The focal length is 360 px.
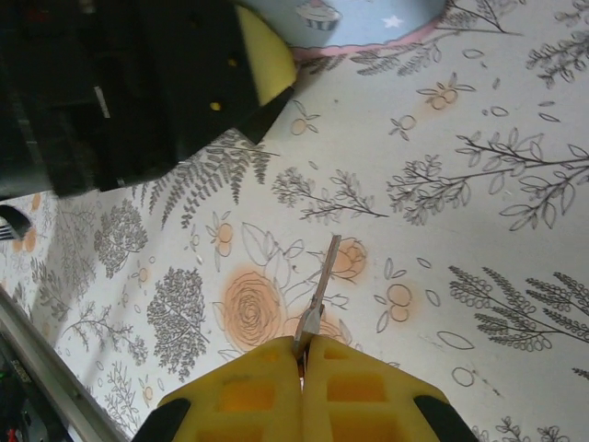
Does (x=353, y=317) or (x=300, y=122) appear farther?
(x=300, y=122)

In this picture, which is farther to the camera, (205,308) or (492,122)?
(205,308)

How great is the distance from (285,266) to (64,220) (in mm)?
259

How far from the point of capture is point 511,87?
4.52 inches

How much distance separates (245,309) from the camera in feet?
0.575

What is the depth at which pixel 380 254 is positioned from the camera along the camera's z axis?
0.446 feet

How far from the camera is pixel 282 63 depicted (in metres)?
0.147

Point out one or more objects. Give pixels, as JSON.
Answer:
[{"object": "key", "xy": [320, 284]}]

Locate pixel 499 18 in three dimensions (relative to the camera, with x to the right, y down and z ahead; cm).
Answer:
(6.8, -6.8, 11.9)

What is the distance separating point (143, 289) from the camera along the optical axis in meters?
0.232

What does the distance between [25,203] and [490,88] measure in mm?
456

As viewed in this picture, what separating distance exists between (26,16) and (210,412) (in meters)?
0.104

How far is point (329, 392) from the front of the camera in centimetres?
7.0

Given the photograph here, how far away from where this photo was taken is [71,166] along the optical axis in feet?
0.307

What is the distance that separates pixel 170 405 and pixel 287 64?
0.132 metres

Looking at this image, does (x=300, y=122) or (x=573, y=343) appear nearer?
(x=573, y=343)

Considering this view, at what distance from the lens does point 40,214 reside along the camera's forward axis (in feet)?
1.184

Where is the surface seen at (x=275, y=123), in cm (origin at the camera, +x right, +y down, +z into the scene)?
(-1.1, -4.7, 17.6)
